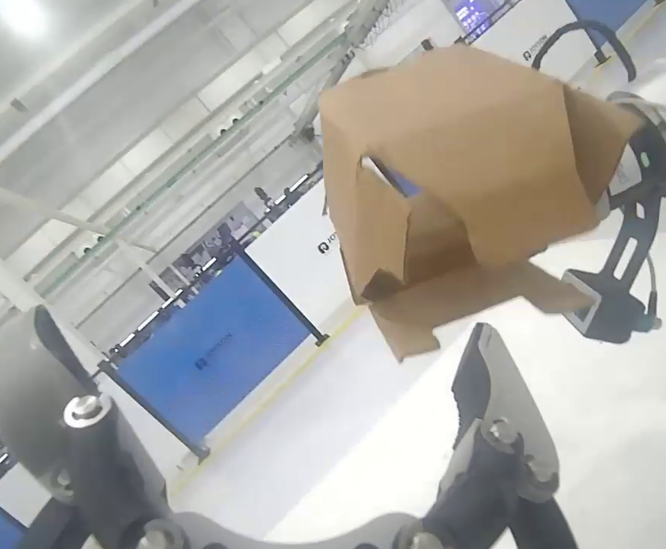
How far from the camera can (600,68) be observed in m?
3.885

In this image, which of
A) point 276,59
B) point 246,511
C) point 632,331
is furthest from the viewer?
point 276,59

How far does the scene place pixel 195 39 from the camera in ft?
15.954

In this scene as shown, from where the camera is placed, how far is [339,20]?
5.799 m

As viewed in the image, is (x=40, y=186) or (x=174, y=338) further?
(x=40, y=186)

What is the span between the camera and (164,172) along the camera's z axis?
5267 mm

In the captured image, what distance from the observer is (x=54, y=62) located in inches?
147.91

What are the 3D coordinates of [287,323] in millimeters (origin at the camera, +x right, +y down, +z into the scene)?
(-422, 454, 3370)

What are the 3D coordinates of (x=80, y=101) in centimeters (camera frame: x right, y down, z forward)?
(-307.3, -213.7, 426.0)

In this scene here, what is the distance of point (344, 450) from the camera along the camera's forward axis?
190.1cm

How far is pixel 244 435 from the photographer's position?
9.533 ft

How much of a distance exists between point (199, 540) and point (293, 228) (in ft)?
11.151

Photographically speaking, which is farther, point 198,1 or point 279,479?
point 198,1

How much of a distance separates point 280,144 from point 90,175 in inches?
106.05

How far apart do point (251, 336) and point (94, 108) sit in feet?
12.036

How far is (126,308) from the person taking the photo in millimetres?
4765

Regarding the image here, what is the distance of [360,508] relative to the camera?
52.5cm

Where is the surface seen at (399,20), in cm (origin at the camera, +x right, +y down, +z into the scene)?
(91.5, -353.5, 540.5)

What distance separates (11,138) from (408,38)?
207.07 inches

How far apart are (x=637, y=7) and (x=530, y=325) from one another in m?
5.406

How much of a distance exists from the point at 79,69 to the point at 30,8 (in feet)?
2.710

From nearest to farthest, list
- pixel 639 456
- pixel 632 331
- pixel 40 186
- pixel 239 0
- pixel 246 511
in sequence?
pixel 632 331 < pixel 639 456 < pixel 246 511 < pixel 40 186 < pixel 239 0
